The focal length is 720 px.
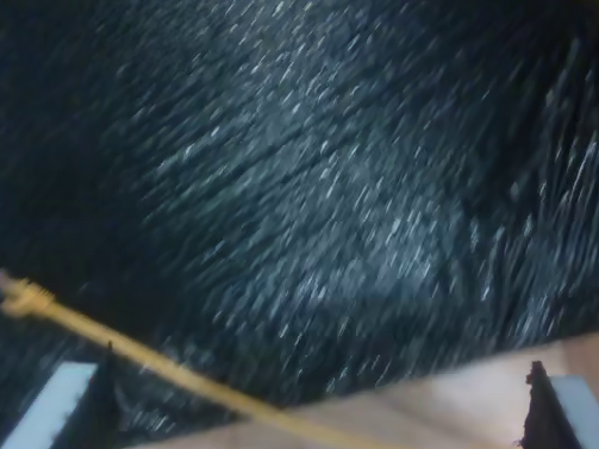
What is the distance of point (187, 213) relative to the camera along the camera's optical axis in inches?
17.05

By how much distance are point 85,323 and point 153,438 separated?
76 millimetres

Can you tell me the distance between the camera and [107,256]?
0.433 metres

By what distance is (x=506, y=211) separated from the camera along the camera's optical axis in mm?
419

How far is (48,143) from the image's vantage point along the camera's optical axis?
17.72 inches

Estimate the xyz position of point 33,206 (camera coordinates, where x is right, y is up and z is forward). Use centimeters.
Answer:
(-15.9, 1.1, 44.3)

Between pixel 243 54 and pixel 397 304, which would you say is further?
pixel 243 54

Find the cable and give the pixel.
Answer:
(164,369)

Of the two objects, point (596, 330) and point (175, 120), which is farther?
point (175, 120)

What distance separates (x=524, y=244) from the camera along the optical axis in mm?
415

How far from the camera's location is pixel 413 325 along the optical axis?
411 mm

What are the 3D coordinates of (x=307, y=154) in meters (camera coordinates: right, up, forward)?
(0.005, 0.042, 0.436)

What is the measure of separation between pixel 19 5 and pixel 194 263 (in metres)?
0.203

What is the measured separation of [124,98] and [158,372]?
0.549ft

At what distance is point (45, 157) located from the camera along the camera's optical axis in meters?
0.448

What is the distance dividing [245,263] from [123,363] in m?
0.088

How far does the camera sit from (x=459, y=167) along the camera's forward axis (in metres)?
0.427
